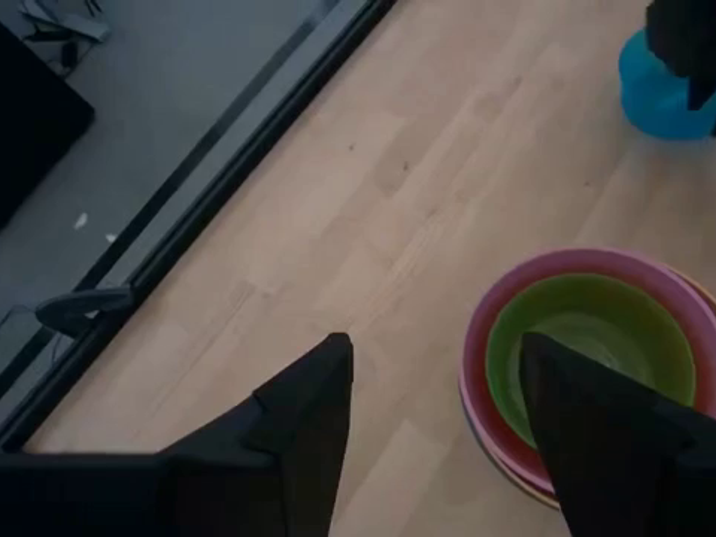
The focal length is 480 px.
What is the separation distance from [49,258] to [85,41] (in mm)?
1186

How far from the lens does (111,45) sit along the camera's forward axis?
2270 mm

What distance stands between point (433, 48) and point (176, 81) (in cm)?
173.1

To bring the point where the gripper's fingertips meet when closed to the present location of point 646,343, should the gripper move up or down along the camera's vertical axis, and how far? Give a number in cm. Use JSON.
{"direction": "down", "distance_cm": 2.8}

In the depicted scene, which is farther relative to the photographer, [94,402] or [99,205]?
[99,205]

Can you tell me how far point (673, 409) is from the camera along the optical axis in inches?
2.63

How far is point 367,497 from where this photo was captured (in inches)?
14.67

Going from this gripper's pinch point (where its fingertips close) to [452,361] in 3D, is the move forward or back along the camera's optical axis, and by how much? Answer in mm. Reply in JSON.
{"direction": "forward", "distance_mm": 289}

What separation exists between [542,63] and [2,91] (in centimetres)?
193.6

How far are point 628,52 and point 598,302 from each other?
10.58 inches

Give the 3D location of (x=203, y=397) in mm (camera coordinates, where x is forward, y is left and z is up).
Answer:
(457, 142, -120)

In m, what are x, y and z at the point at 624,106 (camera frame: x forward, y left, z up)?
(0.450, -0.259, 0.158)

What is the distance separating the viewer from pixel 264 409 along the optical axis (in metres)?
0.07

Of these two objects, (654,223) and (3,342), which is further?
(3,342)

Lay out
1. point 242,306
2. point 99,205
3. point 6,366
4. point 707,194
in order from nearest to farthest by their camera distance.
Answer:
point 707,194 → point 242,306 → point 6,366 → point 99,205

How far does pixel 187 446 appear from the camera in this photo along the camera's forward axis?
0.06m

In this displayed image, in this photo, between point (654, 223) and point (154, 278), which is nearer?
point (654, 223)

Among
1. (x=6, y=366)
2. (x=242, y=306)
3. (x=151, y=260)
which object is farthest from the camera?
(x=6, y=366)

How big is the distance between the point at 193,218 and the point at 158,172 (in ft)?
4.62

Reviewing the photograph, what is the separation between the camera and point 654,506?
59 mm

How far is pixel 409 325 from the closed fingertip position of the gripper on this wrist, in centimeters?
31.8

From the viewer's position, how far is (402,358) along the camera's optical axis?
0.41 metres

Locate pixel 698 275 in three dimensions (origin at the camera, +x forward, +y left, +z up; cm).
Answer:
(36.4, -27.3, -0.5)

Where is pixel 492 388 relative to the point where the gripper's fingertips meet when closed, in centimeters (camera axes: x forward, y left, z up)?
(18.4, -6.5, -5.4)

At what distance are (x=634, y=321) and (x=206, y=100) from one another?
190.1cm

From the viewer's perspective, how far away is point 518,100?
49.8 centimetres

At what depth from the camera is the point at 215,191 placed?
1.790ft
